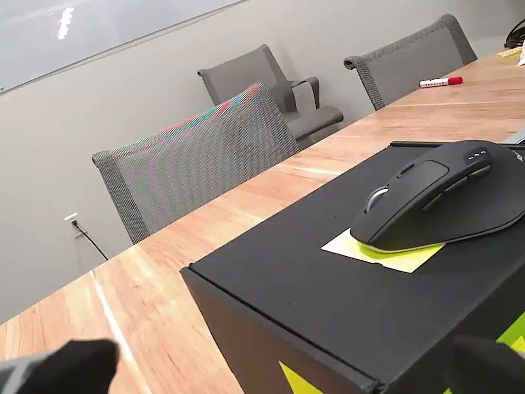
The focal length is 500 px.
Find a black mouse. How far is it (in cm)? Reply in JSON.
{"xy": [470, 186], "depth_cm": 27.2}
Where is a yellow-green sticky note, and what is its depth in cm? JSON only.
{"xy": [406, 261], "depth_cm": 26.0}
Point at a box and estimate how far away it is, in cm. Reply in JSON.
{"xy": [333, 342], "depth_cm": 22.2}
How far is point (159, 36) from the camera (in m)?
2.600
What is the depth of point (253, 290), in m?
0.295
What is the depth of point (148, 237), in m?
0.985
